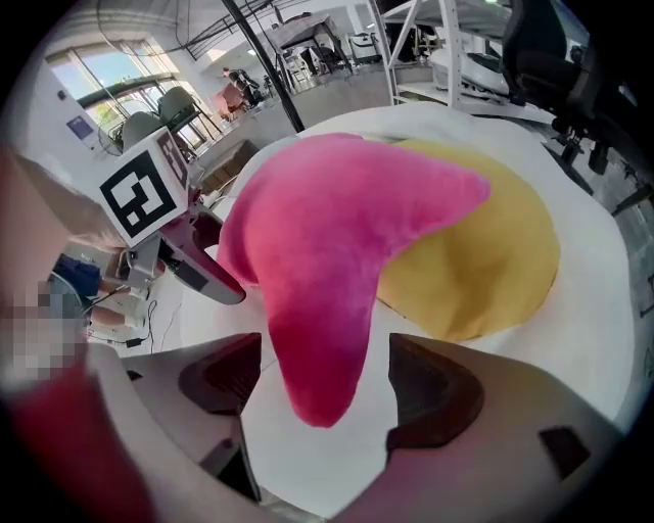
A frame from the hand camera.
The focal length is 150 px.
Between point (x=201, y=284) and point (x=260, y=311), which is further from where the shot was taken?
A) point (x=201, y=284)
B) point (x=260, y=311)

B) point (x=260, y=311)

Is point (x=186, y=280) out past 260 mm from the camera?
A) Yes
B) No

B) No

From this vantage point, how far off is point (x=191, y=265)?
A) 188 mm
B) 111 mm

B) 111 mm

